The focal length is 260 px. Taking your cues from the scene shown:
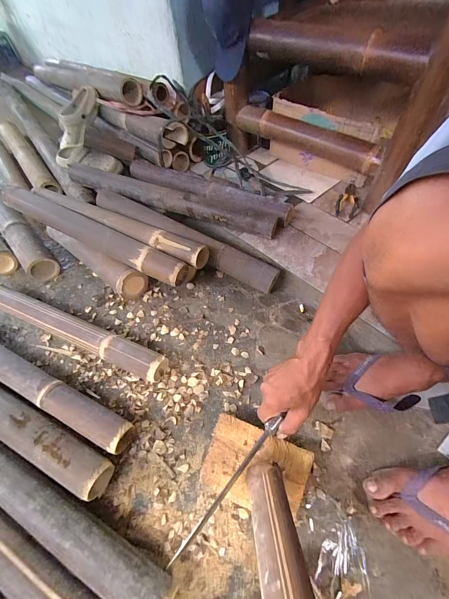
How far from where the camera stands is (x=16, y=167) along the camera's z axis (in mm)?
1057

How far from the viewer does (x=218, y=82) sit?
2.566 feet

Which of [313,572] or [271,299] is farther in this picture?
[271,299]

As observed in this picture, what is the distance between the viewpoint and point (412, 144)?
0.559 meters

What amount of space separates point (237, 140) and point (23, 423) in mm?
1013

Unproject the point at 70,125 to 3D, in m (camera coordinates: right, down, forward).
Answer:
(-0.516, -0.584, 0.867)

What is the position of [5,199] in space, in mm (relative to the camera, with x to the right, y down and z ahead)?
(-607, -278, 716)

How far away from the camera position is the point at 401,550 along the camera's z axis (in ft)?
1.279

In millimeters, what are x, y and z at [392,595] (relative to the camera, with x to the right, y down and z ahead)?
(237, 415, 363)

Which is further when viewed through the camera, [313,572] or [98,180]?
[98,180]

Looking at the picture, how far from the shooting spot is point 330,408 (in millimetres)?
483

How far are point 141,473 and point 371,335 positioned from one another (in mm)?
531

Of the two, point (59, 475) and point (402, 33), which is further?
point (402, 33)

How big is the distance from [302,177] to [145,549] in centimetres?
96.6

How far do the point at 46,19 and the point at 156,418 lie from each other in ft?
5.530

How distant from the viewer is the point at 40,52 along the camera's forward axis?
1421mm

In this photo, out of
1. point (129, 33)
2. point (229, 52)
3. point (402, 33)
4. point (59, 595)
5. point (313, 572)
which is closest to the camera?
point (59, 595)

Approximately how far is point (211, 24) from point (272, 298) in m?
0.711

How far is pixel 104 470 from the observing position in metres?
0.428

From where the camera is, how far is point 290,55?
69.1 cm

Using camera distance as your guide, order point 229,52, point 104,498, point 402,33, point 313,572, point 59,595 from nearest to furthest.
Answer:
1. point 59,595
2. point 313,572
3. point 104,498
4. point 402,33
5. point 229,52

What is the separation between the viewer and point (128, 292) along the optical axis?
627 mm

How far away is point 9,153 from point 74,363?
1.034 meters
